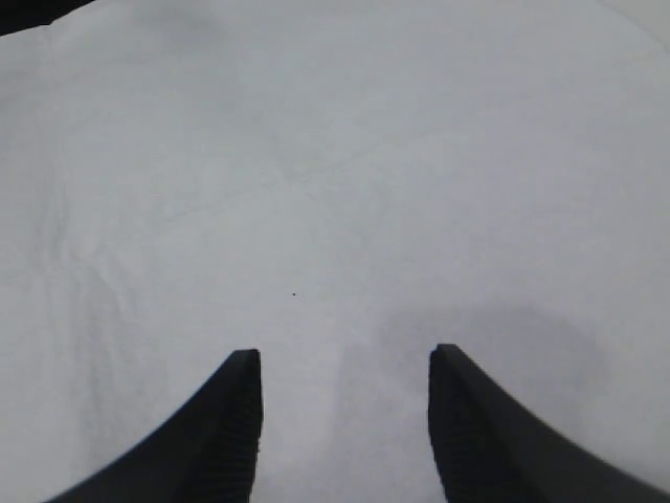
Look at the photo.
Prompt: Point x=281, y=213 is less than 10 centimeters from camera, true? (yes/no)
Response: No.

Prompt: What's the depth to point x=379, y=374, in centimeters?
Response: Roughly 21.0 centimeters.

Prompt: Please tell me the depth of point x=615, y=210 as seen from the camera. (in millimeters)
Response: Roughly 245 millimeters.

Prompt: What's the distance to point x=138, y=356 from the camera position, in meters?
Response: Roughly 0.232 meters.

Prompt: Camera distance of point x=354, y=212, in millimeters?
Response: Roughly 260 millimeters.

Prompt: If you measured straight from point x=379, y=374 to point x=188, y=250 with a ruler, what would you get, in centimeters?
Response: Roughly 11.8 centimeters.

